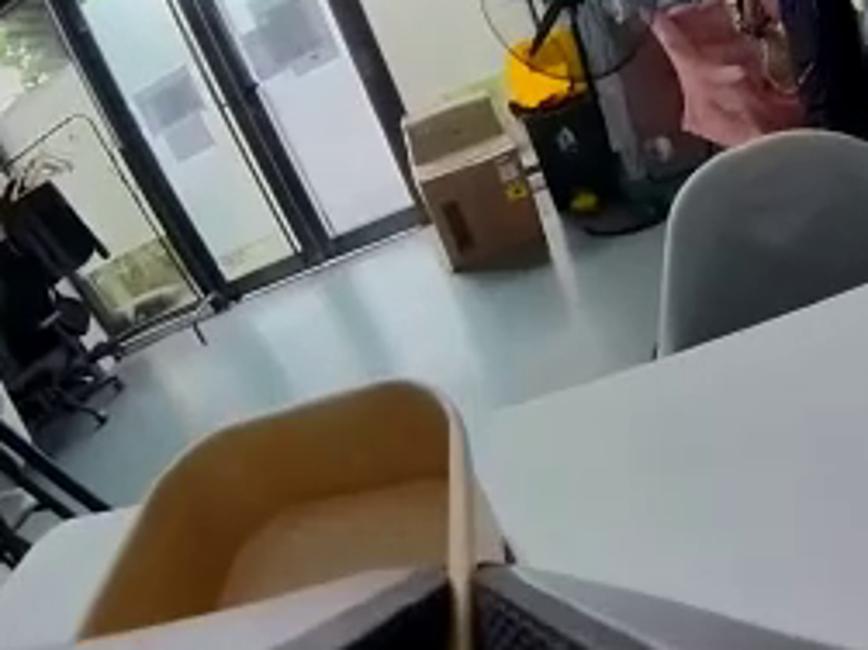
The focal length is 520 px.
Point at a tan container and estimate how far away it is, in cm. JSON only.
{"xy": [468, 171], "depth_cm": 224.7}
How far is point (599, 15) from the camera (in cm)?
213.9
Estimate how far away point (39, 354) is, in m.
2.529
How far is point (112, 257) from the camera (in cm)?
318.6
